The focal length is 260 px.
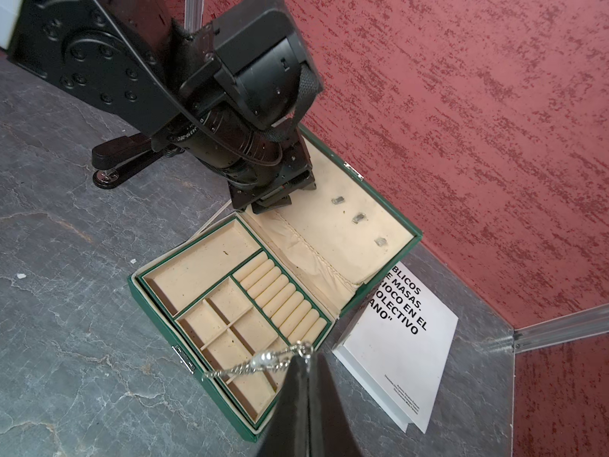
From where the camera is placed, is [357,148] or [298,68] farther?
[357,148]

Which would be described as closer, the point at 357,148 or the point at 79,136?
the point at 79,136

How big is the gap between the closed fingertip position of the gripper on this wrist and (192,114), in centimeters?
17.1

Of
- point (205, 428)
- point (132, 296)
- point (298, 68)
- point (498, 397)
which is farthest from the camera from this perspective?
point (498, 397)

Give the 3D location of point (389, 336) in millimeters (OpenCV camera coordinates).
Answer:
(141, 166, 426)

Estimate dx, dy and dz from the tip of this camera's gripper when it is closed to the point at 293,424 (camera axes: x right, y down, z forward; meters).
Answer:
(-0.004, -0.003, -0.031)

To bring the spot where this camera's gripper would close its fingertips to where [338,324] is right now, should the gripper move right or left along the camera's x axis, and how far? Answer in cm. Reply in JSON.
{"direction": "right", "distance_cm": 5.8}

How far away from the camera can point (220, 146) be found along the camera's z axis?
207mm

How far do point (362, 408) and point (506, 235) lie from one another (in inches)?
18.16

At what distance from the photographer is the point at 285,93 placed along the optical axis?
0.611ft

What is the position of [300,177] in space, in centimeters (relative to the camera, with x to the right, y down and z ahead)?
(-0.5, -5.4, 29.1)

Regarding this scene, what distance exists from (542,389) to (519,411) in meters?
0.064

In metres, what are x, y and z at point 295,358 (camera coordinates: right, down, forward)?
(-0.003, 0.042, 0.090)

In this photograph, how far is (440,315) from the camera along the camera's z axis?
491 millimetres

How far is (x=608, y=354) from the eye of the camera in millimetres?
486

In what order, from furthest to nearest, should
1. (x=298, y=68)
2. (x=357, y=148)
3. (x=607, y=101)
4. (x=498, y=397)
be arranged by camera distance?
(x=357, y=148) > (x=498, y=397) > (x=607, y=101) > (x=298, y=68)

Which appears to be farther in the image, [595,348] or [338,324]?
[595,348]

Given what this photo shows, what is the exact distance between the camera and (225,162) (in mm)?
224

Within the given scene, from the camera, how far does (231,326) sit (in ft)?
1.114

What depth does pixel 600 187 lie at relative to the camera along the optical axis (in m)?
0.438

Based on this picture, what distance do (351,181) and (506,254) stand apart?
47.2 centimetres

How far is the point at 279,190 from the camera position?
0.289m

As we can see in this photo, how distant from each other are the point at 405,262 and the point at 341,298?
0.269 metres

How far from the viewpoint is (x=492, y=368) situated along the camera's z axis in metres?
0.532

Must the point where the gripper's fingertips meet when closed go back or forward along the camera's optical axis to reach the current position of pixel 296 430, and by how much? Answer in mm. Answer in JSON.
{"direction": "back", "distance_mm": 32}

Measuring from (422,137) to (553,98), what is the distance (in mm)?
208

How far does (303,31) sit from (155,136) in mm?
551
